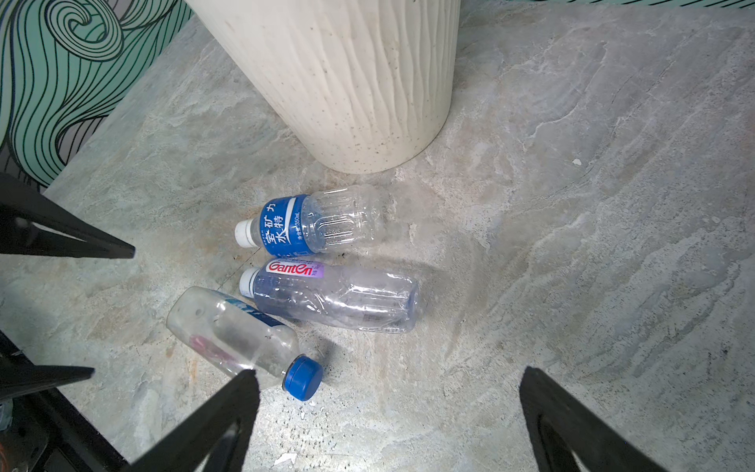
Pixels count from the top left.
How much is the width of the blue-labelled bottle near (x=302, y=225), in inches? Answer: 2.2 in.
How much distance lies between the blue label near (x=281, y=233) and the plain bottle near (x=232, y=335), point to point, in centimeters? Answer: 9.8 cm.
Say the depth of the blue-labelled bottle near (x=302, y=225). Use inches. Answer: 10.4 in.
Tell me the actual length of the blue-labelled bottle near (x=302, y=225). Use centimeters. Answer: 16.9 cm.
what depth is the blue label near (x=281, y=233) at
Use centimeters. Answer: 26.4 cm.
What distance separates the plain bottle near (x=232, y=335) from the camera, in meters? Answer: 0.246 m.
